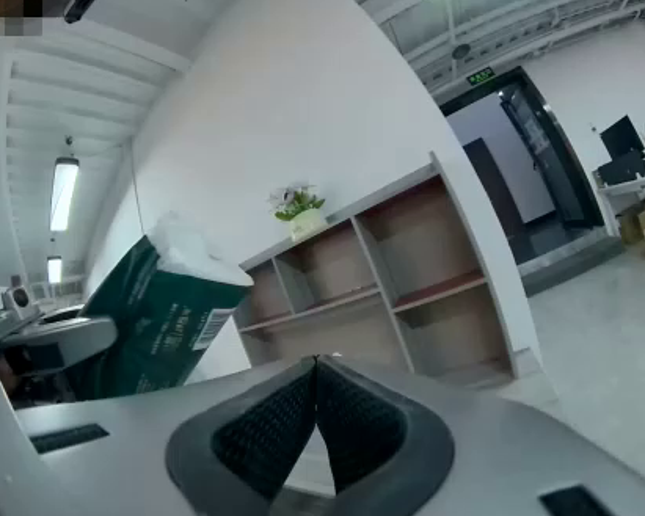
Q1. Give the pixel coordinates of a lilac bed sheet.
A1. No lilac bed sheet in view, so I can't say.

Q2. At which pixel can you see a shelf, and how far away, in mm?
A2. <389, 279>, 673 mm

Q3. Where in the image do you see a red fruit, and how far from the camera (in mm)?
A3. I don't see the red fruit anywhere in the frame.

